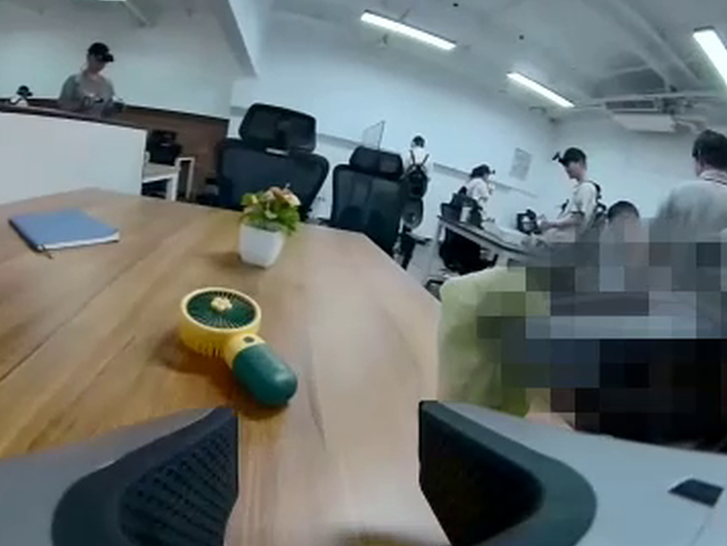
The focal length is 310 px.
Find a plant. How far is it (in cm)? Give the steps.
Position in the image: (274, 212)
Endpoints: (243, 210), (298, 210)
Apparent size = 298 - 243 = 55 px
True size ≈ 9.7 cm
Depth = focal length × true size / apparent size = 310 × 9.7 / 55 = 54.7 cm
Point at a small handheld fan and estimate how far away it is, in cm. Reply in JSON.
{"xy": [218, 321], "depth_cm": 28.7}
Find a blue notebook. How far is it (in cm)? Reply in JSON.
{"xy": [58, 228], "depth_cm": 46.9}
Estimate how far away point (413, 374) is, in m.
0.327
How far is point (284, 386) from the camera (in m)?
0.238
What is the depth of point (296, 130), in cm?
130.7
